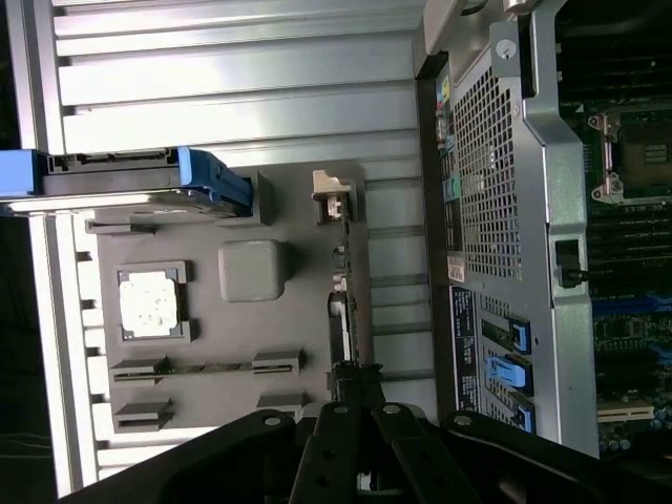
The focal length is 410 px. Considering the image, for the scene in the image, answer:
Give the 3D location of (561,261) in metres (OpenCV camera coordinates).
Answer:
(0.094, 0.002, 0.170)

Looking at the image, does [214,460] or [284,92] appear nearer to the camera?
[214,460]

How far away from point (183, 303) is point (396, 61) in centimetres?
25.7

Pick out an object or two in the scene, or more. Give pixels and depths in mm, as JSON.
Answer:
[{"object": "gpu", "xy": [341, 316], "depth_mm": 257}]

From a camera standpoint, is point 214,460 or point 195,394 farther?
point 195,394

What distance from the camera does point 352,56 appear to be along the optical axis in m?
0.330

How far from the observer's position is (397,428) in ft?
0.323

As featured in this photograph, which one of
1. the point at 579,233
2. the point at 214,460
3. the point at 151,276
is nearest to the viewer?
the point at 214,460

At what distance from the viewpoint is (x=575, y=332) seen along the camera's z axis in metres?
0.170

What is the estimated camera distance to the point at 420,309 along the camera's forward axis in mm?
337

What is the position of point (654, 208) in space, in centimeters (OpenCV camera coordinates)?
(24.7, -3.8, 31.5)

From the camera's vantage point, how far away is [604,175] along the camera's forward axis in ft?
1.027

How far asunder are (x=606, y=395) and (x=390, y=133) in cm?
26.8

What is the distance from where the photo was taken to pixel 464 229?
27.8cm

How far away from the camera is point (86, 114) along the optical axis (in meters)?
0.336

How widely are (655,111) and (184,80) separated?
36.9cm

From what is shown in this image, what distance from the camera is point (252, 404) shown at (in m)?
0.333

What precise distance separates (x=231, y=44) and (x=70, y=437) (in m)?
0.351
